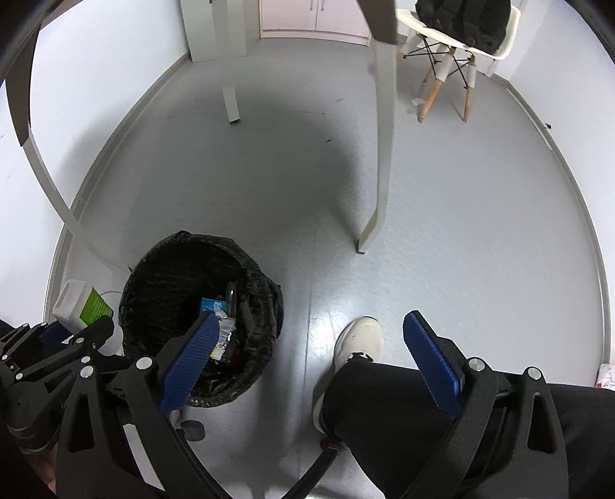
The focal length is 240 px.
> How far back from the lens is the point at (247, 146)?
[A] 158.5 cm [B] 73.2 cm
[B]
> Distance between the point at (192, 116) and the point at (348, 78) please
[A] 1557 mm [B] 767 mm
[B]
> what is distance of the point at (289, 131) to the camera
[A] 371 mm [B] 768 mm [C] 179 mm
[B]
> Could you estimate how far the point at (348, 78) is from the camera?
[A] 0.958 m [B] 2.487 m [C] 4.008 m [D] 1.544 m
[A]
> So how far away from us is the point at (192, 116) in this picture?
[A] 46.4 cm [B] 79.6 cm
[B]
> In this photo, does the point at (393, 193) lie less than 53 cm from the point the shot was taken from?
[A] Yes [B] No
[B]
